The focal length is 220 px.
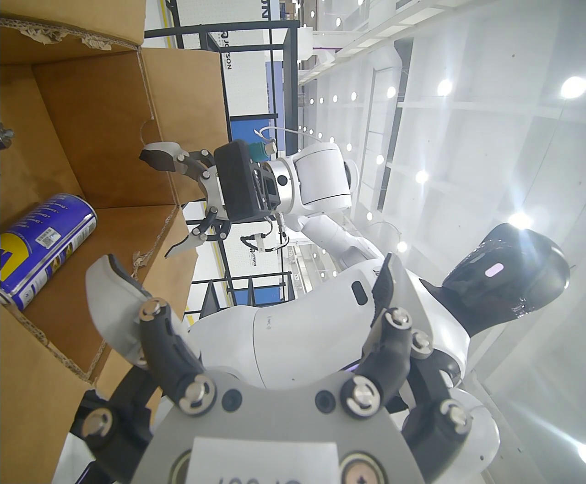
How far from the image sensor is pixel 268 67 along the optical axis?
98.69 inches

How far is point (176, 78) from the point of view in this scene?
11.91 inches

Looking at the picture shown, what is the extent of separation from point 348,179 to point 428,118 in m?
5.27

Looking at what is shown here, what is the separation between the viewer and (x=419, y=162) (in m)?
4.46

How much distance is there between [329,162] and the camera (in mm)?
310

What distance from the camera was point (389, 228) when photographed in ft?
17.51

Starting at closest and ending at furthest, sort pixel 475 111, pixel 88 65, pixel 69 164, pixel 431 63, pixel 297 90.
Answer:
pixel 88 65 → pixel 69 164 → pixel 297 90 → pixel 475 111 → pixel 431 63

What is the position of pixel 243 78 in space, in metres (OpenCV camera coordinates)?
(-0.432, -1.975, 2.510)

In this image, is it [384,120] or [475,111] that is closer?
[475,111]

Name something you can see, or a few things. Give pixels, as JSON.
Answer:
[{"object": "can", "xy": [37, 247]}]

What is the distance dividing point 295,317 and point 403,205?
5378mm

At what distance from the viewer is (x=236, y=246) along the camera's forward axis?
12.181 ft

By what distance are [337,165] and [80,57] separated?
365 millimetres

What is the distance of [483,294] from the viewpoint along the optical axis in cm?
44.6

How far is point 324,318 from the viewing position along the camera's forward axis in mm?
488

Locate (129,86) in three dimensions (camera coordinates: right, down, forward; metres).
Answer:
(-0.207, -0.219, 0.285)

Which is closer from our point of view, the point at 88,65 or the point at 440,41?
the point at 88,65

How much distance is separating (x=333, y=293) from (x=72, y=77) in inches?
23.32
